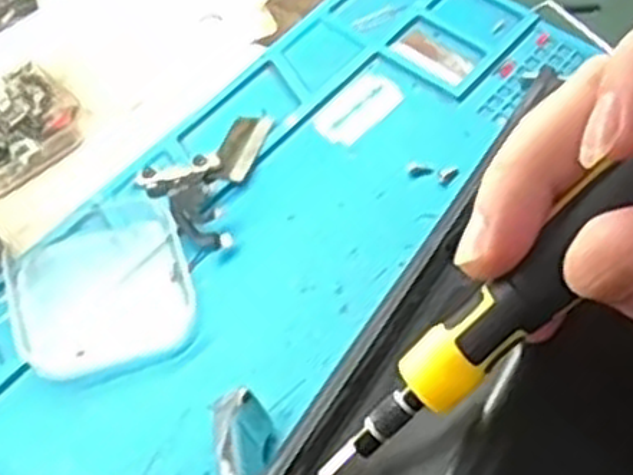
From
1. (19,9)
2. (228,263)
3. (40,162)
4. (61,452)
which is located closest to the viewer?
(61,452)

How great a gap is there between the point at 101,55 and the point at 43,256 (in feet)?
0.41

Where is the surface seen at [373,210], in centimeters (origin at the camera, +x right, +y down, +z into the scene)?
(2.5, -1.2, 41.3)

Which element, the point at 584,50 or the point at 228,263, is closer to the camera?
the point at 228,263

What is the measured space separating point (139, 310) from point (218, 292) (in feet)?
0.10

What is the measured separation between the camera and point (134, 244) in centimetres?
40.2

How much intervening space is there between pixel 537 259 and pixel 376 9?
295 mm

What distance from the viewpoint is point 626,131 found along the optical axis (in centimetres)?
18.0

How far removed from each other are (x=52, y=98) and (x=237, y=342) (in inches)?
5.99

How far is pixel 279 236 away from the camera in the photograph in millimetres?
408

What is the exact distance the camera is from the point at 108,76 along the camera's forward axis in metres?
0.48

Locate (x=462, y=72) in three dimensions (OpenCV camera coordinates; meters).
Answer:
(0.069, -0.078, 0.449)

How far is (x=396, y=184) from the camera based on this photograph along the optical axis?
0.42 meters

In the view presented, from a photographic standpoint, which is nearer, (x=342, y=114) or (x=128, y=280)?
(x=128, y=280)

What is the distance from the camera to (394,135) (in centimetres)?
43.3

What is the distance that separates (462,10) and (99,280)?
217mm

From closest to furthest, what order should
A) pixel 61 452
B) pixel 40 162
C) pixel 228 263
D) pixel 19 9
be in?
1. pixel 61 452
2. pixel 228 263
3. pixel 40 162
4. pixel 19 9

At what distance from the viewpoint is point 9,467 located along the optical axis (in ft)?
1.16

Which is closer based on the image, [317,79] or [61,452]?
[61,452]

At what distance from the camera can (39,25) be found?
486mm

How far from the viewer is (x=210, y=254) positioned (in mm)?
399

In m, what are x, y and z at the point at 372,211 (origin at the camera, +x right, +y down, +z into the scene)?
(0.024, -0.011, 0.413)

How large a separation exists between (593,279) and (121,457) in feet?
0.75
